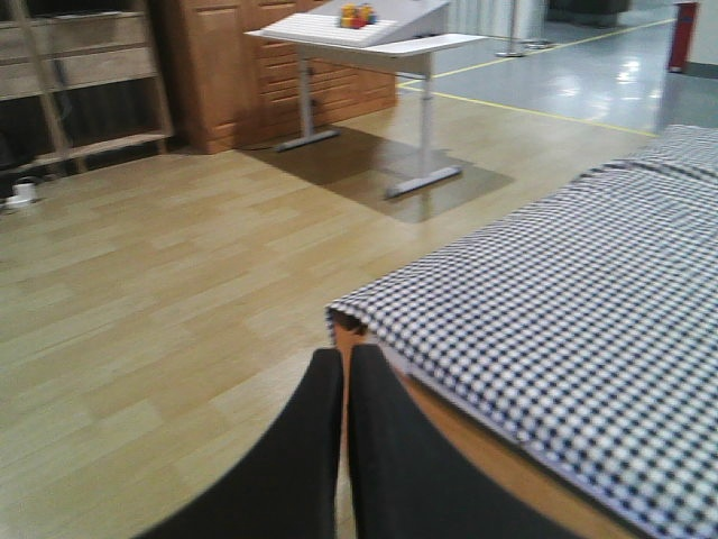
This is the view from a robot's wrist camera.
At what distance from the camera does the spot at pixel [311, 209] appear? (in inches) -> 100.3 in
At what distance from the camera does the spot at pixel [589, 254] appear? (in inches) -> 42.3 in
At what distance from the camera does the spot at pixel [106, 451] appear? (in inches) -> 51.9 in
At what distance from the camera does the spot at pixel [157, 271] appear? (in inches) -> 81.8 in
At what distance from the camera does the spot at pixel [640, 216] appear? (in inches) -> 47.7 in
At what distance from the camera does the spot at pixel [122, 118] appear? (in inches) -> 136.1 in
